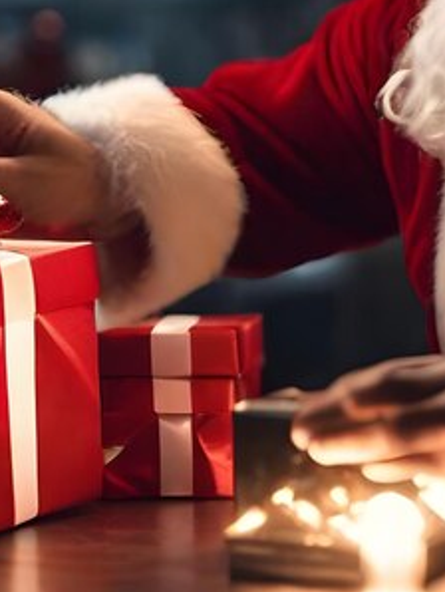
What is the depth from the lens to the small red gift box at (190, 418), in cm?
155.7
